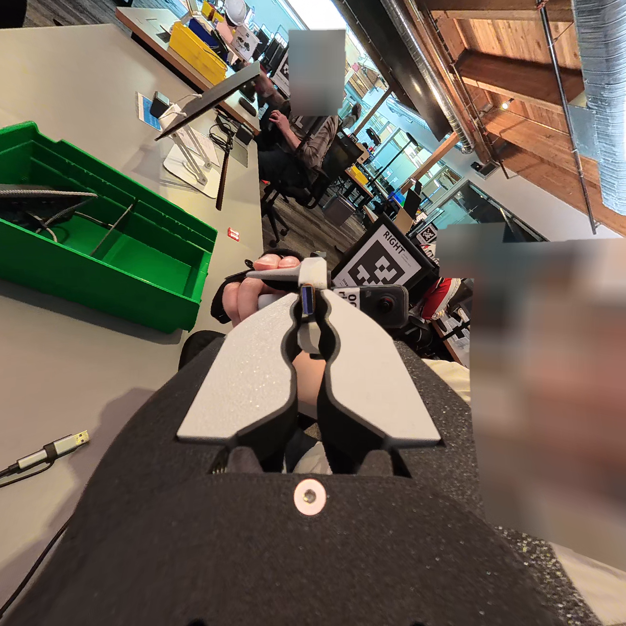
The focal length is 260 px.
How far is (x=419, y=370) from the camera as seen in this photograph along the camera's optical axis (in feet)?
0.272

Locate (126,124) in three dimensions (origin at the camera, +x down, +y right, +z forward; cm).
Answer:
(-55.6, -55.2, 77.5)

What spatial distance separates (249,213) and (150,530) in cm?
104.3

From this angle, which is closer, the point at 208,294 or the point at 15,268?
the point at 15,268

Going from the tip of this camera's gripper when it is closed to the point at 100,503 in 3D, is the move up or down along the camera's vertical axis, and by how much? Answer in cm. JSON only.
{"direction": "down", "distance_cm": 4.6}

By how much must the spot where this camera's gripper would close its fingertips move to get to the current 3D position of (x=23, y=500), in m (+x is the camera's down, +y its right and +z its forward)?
(0.176, -0.258, 0.091)

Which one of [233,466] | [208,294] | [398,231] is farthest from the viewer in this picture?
[398,231]

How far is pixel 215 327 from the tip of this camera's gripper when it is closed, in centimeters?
40.6

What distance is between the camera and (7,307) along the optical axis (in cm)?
31.0

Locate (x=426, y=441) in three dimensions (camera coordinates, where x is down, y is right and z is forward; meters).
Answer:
(0.031, 0.028, 0.063)

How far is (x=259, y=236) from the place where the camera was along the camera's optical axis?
36.52 inches

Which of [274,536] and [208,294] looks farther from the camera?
[208,294]

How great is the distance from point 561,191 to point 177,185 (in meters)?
6.784

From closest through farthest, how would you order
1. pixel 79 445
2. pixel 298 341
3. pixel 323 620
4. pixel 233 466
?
pixel 323 620
pixel 233 466
pixel 298 341
pixel 79 445

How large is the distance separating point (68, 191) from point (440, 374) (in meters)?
0.649

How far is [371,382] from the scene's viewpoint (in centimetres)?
7.8

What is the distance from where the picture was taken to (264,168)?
1802 mm

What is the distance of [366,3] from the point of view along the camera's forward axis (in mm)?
4522

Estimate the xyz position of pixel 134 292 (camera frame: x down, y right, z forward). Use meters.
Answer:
(-0.027, -0.236, 0.348)

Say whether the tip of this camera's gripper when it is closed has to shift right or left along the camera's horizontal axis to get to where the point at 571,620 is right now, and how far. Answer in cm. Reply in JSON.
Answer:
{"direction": "right", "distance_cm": 4.0}

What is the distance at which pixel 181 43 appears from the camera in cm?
137.7

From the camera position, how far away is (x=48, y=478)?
0.826 feet

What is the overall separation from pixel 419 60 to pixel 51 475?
6958 mm

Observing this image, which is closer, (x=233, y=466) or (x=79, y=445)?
(x=233, y=466)

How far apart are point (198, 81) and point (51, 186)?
4.805 ft

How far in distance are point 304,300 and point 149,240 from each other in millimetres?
506

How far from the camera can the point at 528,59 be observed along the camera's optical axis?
3910mm
